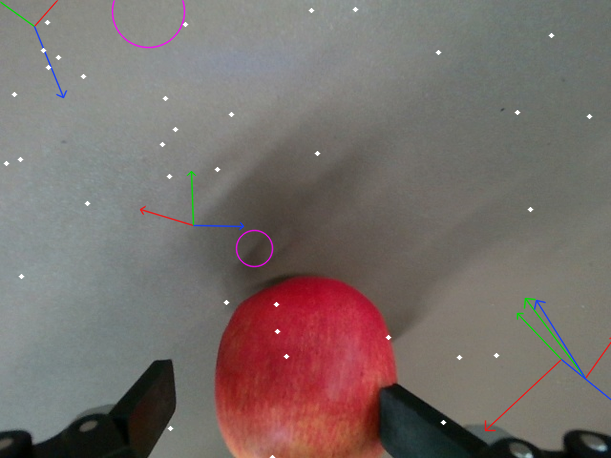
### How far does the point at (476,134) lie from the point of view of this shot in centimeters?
About 15.4 centimeters.

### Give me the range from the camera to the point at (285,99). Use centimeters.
About 14.4 centimeters.

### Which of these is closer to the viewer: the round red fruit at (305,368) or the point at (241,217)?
The round red fruit at (305,368).

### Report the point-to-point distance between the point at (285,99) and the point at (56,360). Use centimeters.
About 17.3 centimeters.

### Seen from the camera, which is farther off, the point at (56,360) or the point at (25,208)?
The point at (56,360).

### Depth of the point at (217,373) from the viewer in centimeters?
About 14.5 centimeters.

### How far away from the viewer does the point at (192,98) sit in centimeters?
About 14.2 centimeters.

